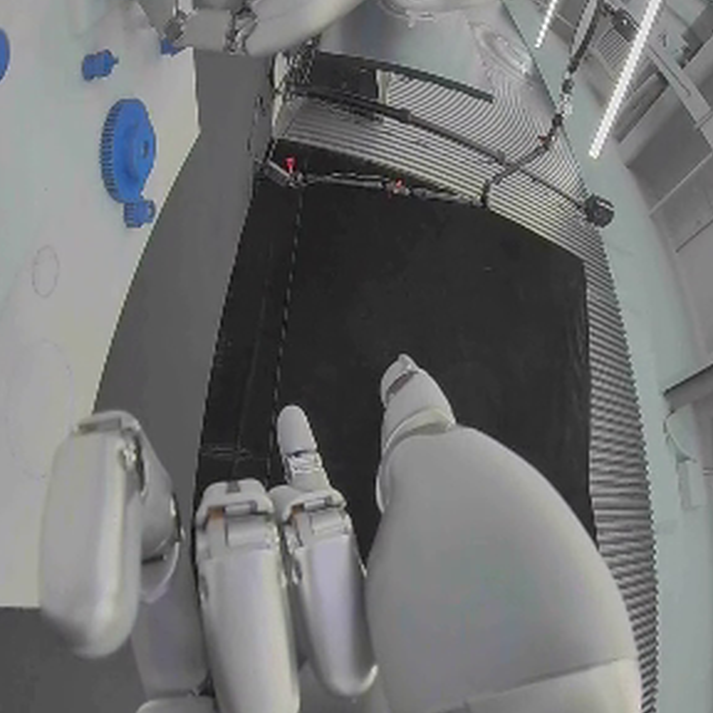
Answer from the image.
Input: Depth reading at pixel column 407, row 157? Tell me briefly.
Output: 132.8 cm, roughly.
Input: Depth reading at pixel column 380, row 288? Tell me briefly.
Output: 101.8 cm, roughly.
Input: Depth reading at pixel column 518, row 434? Tell me briefly.
Output: 101.1 cm, roughly.
Input: Depth reading at pixel column 412, row 310? Tell me briefly.
Output: 102.5 cm, roughly.
Input: Depth reading at pixel column 511, row 268? Tell me briefly.
Output: 116.7 cm, roughly.
